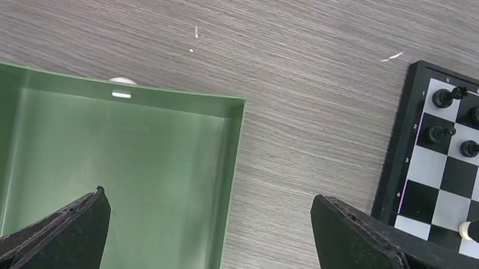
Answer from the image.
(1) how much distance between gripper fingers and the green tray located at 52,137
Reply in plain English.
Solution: The green tray located at 52,137 lies roughly 20.7 cm from the fingertips.
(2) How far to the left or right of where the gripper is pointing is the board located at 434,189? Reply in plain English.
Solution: Lining my fingers up with the board located at 434,189 takes a sideways move of 19.4 cm to the right.
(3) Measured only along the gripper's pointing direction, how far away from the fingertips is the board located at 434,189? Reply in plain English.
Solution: For the fingertips to be even with the board located at 434,189, the arm must advance 10.0 cm.
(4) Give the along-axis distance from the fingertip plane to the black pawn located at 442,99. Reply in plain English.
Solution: The axial distance from the jaws to the black pawn located at 442,99 is 16.3 cm.
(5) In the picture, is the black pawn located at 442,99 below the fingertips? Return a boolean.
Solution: False.
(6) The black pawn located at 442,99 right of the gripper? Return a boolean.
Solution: True
